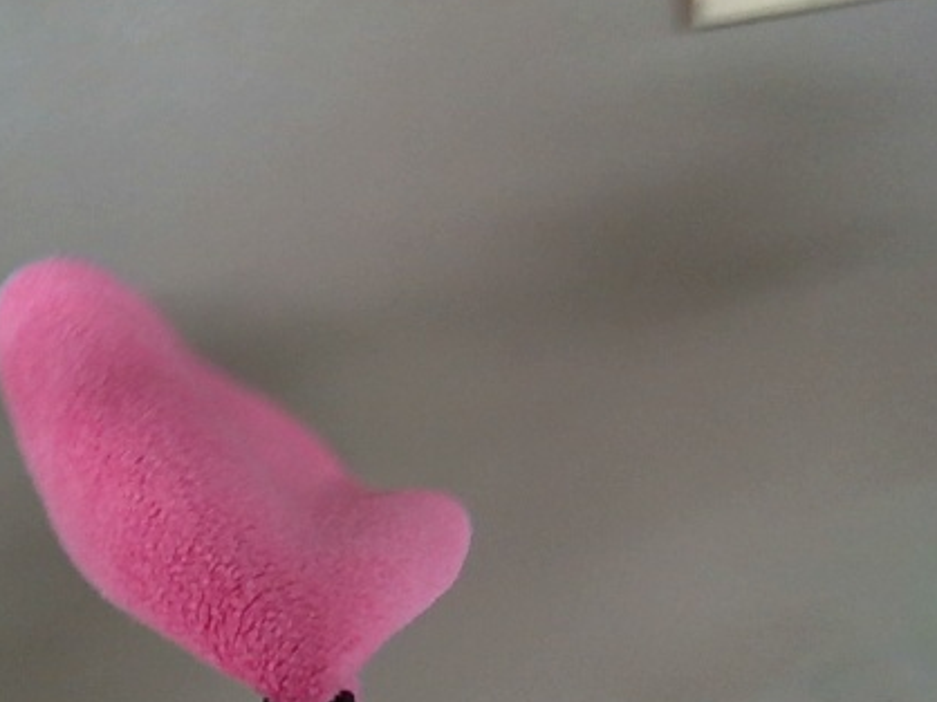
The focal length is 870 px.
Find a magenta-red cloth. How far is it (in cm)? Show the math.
Pixel: (202, 507)
Opposite edges: (116, 603), (254, 393)
Size in the image = √((254 - 116)² + (603 - 393)²) = 251 px
True size ≈ 4.6 cm
Depth = focal length · true size / size in the image = 870 · 4.6 / 251 = 15.9 cm
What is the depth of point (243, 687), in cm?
61.4
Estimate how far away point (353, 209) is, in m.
0.551
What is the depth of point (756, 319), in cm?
65.3
